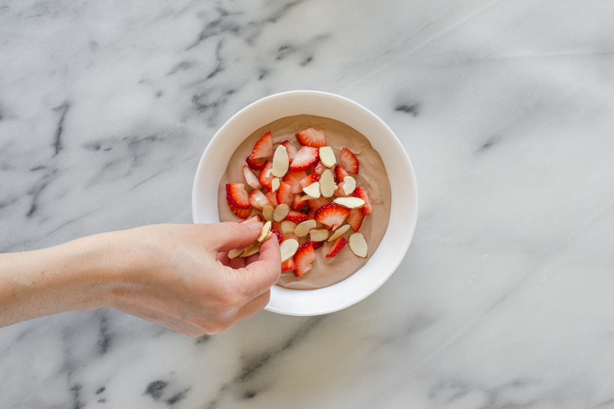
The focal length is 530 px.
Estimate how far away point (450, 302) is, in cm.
41.7
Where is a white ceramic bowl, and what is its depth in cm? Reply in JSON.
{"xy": [393, 169], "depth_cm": 37.8}
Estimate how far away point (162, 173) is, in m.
0.416
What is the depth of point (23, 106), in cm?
42.9
